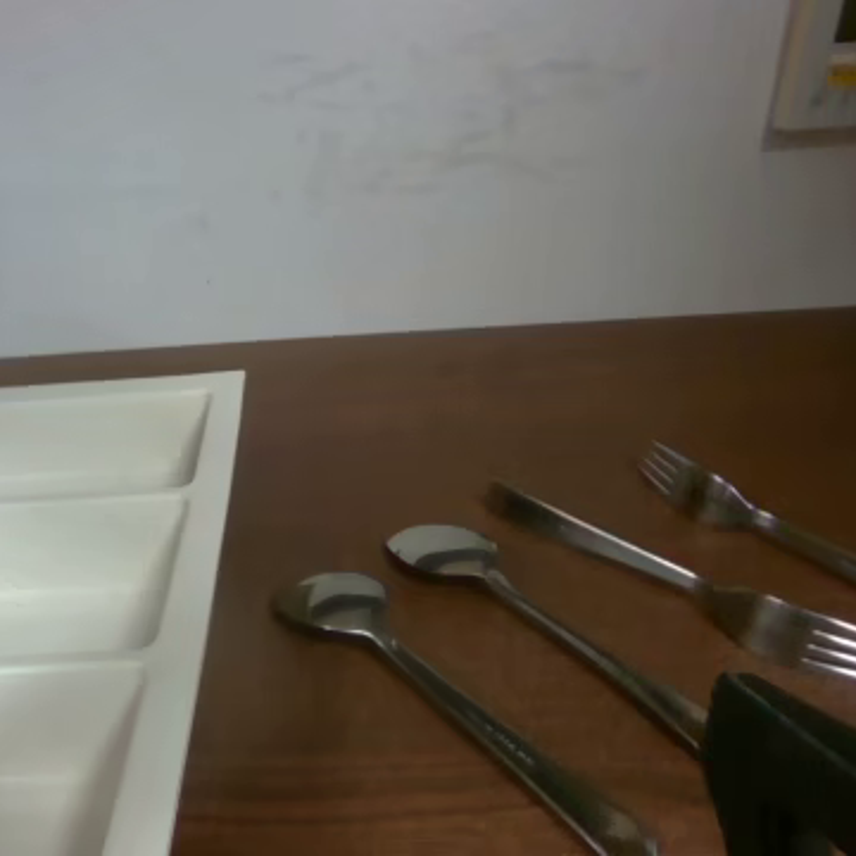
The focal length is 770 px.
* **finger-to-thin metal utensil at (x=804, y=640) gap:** 30.0 cm
